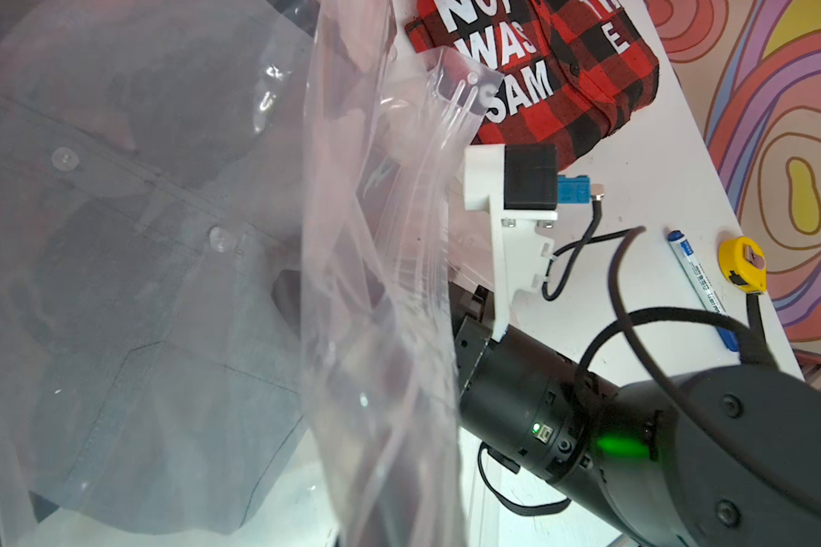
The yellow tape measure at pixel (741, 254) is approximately six centimetres in width.
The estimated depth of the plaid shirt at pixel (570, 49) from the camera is forty-seven centimetres.
